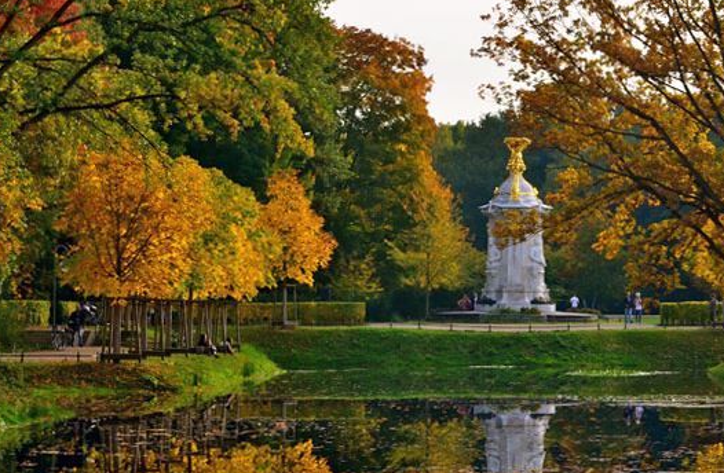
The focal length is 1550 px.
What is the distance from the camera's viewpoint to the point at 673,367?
2683 inches

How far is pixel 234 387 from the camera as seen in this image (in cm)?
5300

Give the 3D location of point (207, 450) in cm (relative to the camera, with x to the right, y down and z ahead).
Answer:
(-277, 384, 2805)

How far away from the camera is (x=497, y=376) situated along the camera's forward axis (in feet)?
199

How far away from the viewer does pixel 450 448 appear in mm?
29022

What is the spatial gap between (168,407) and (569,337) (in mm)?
35633

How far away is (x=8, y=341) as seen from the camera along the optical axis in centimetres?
6162

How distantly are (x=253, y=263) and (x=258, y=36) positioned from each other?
2492cm

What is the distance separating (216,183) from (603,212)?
12.7m

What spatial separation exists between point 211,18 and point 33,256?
111ft

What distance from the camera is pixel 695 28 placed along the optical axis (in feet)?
153

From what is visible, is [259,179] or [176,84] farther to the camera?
[259,179]

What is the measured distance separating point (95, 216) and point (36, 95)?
12520 mm

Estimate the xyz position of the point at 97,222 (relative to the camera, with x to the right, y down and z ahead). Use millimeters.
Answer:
(-8293, -459, 49042)

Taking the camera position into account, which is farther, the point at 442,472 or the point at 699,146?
the point at 699,146

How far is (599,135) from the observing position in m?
47.9

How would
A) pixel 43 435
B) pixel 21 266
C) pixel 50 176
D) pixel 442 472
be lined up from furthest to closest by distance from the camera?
pixel 21 266 > pixel 50 176 > pixel 43 435 > pixel 442 472

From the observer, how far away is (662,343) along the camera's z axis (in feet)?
239

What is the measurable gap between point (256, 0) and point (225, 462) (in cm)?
1320

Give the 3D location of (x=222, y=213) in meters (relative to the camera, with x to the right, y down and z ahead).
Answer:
(-4.60, -0.75, 51.40)

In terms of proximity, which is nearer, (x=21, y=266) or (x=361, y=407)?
(x=361, y=407)

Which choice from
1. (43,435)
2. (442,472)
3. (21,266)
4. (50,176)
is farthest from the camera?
(21,266)

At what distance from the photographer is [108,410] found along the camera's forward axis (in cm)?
3882
